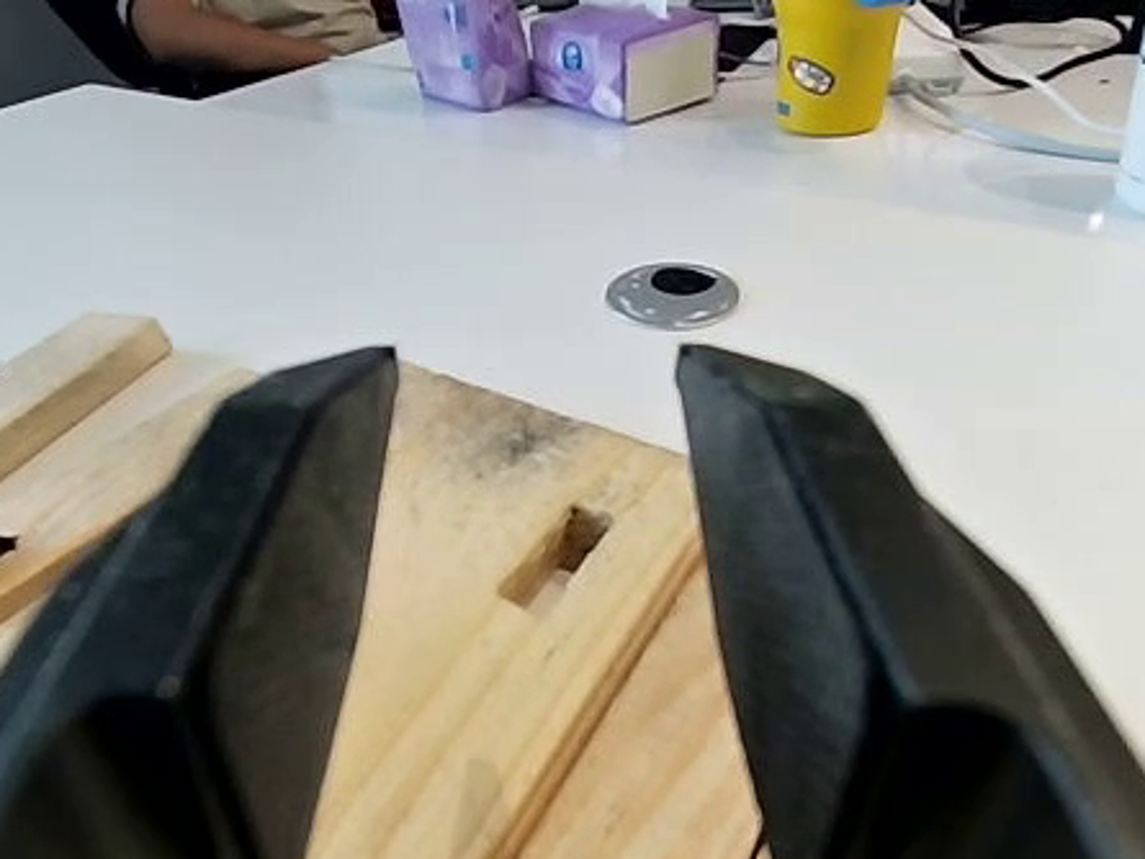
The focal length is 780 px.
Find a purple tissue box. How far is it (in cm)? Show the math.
Pixel: (613, 63)
Opposite edges: (533, 65), (716, 65)
Size in pixels = 716 - 533 = 183 px
Real size: about 14.3 cm
Depth = focal length * real size / size in pixels = 780 * 14.3 / 183 = 61.0 cm
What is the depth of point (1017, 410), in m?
0.263
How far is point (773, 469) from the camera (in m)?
0.070
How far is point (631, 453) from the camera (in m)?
0.222
